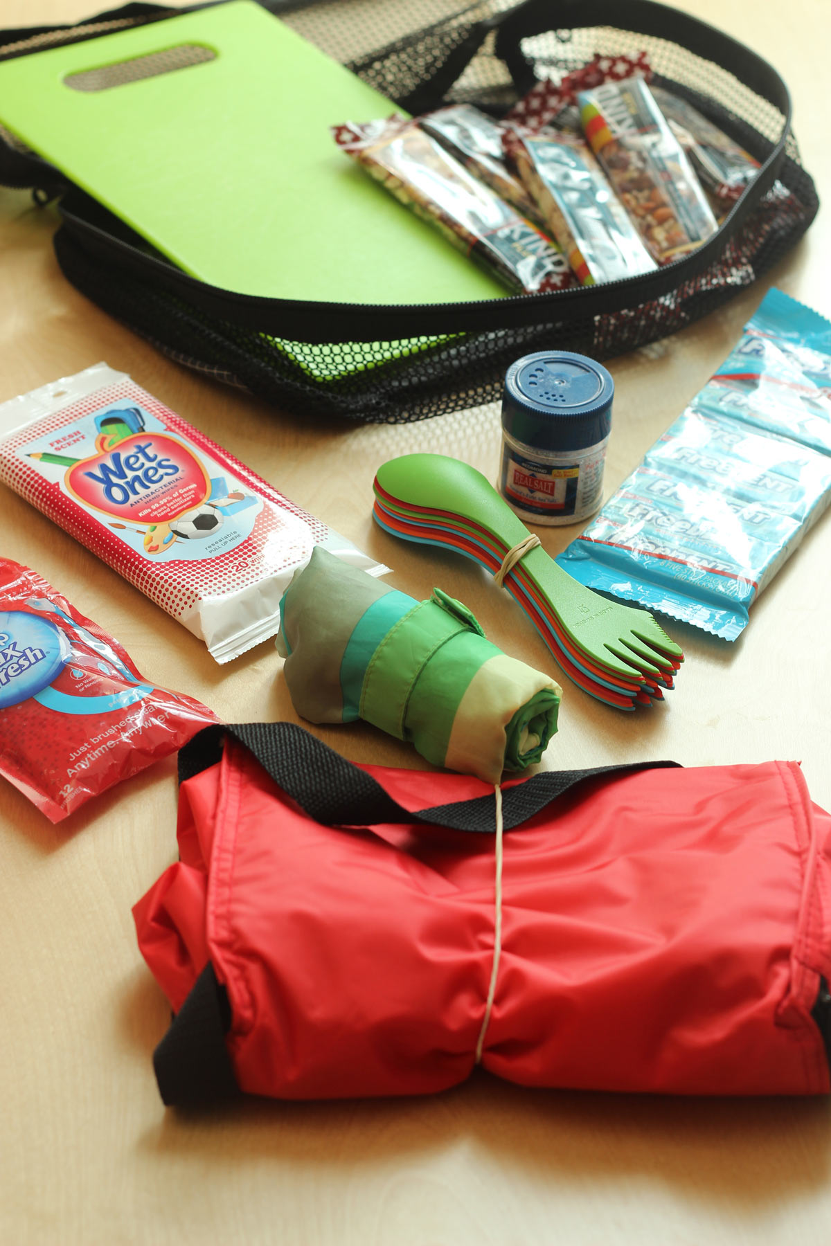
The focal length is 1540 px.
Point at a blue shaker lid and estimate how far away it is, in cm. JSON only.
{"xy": [557, 400], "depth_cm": 65.9}
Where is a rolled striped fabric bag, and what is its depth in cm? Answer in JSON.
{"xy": [411, 672], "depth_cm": 58.1}
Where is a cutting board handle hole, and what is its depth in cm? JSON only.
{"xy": [140, 68], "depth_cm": 96.1}
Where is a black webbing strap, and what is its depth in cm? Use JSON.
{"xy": [329, 805], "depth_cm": 54.2}
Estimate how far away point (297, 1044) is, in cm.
49.8
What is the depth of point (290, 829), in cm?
53.3
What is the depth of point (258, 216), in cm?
83.4
